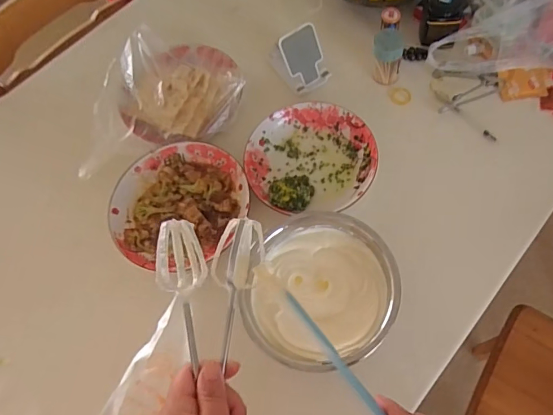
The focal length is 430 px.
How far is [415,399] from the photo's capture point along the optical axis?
1.650ft

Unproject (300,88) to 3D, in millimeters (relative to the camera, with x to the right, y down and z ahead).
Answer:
(43, -196, 719)

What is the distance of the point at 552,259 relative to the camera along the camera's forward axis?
1141mm

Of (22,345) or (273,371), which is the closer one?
(273,371)

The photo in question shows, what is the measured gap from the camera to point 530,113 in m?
0.650

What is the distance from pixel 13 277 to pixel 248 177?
0.350m

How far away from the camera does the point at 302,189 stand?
0.629 metres

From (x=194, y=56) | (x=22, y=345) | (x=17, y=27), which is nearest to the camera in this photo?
(x=22, y=345)

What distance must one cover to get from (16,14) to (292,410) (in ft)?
2.895

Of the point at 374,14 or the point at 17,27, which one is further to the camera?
the point at 17,27

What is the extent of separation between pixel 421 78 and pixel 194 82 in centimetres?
37.2

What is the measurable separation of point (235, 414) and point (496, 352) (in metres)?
0.647

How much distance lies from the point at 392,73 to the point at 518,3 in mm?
248

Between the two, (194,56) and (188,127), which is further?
(194,56)

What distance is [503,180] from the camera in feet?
1.992

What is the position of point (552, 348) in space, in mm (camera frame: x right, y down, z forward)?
(533, 272, 766)

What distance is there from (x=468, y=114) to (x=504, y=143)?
7.6 centimetres

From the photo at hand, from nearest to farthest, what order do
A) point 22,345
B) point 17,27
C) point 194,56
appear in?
point 22,345, point 194,56, point 17,27

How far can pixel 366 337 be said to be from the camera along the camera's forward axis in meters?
0.495

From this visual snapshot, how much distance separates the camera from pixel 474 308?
1.786 ft

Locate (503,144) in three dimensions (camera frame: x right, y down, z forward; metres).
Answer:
(0.354, -0.099, 0.635)

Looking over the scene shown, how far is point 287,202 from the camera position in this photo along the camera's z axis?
2.040 feet

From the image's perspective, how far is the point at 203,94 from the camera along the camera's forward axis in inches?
27.52
